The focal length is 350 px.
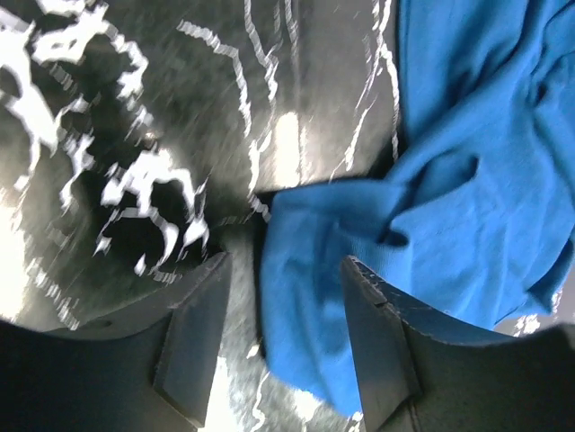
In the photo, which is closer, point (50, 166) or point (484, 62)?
point (50, 166)

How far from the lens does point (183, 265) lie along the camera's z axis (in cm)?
14.3

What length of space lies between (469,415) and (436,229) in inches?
4.92

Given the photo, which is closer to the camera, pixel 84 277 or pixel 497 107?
pixel 84 277

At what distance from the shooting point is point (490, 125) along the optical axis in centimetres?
16.9

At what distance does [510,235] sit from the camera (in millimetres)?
185

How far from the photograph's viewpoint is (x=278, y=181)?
151 mm

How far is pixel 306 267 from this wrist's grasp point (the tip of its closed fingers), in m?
0.016

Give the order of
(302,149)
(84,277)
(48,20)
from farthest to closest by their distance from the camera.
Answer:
1. (302,149)
2. (84,277)
3. (48,20)

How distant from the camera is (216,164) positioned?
5.36 inches

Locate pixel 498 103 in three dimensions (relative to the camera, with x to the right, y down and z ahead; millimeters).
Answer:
(99, -55, 164)

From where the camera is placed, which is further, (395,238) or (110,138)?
(395,238)

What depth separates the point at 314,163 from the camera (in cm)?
15.7

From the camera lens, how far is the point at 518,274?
0.674ft

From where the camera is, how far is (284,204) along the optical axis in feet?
0.505

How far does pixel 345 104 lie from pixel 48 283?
13.6cm

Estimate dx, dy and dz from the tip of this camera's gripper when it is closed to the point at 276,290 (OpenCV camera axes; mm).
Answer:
(-4, 13, 10)

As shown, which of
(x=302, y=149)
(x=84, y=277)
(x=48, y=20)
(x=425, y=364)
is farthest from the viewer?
(x=302, y=149)

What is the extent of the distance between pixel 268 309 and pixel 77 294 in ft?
0.254

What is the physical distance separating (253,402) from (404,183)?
0.459ft

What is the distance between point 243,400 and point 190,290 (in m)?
0.113

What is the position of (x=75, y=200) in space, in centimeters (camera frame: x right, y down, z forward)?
(-7.2, -0.6, 11.7)

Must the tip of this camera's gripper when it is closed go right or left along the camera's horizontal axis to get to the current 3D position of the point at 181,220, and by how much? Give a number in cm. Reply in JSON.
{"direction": "left", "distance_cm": 4.0}

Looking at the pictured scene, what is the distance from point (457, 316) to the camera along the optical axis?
0.596ft

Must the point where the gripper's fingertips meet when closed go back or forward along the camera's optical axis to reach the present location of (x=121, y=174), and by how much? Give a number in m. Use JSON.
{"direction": "back", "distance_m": 0.028}

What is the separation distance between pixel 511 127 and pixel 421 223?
6.8 centimetres

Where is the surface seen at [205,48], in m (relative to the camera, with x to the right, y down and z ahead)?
(-0.029, -0.059, 0.121)
